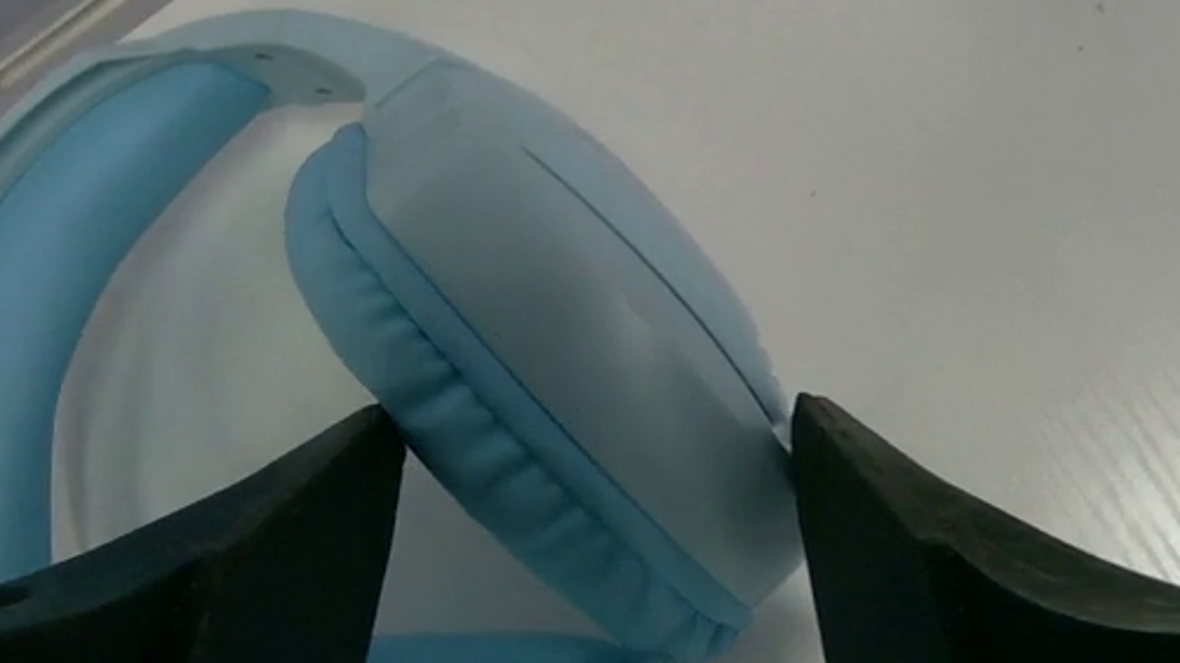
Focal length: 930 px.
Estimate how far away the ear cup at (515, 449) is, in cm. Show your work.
Real span ≈ 9.7 cm
Endpoints: (297, 179), (682, 656)
Span in pixels = √((682 − 297)² + (656 − 179)²) = 613 px
Distance from the camera = focal length × real span / span in pixels = 930 × 9.7 / 613 = 14.7 cm
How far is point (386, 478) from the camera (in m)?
0.134
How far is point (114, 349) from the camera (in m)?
0.260
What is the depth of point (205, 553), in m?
0.084
